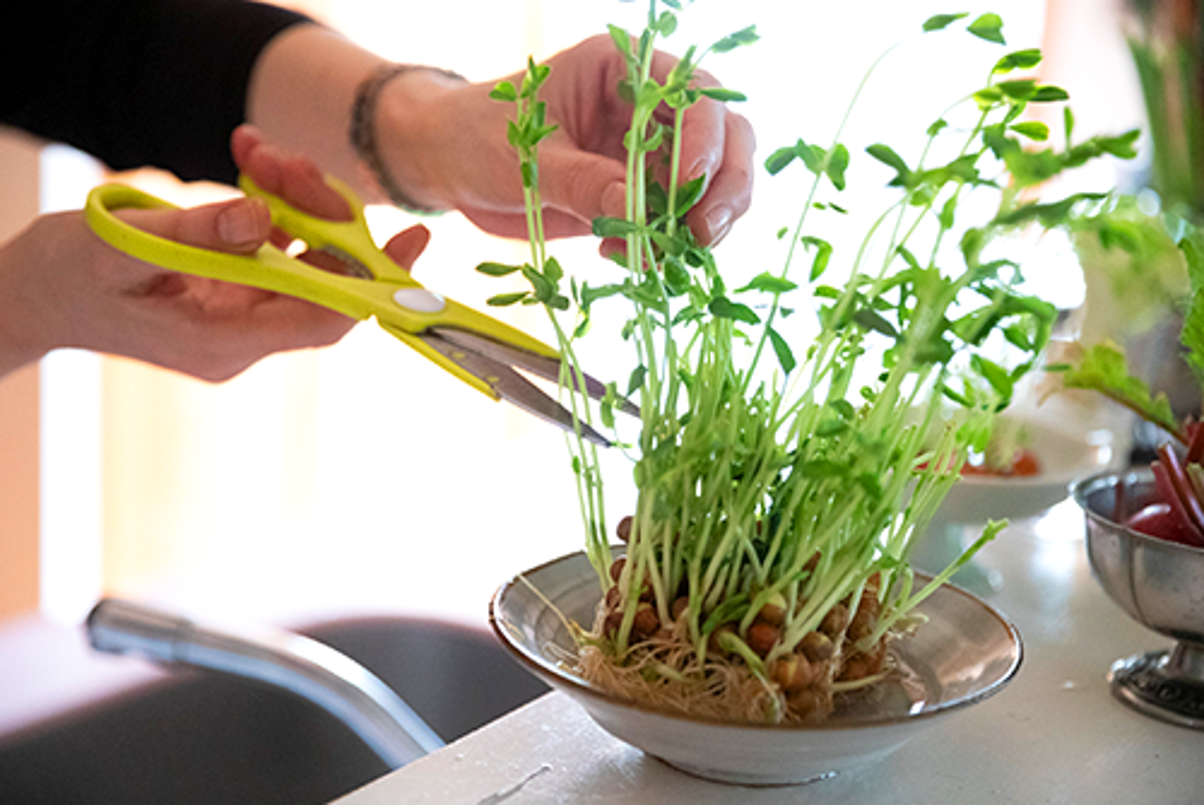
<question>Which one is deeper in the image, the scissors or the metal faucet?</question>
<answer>metal faucet</answer>
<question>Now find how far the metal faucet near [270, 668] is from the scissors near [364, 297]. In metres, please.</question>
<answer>0.198</answer>
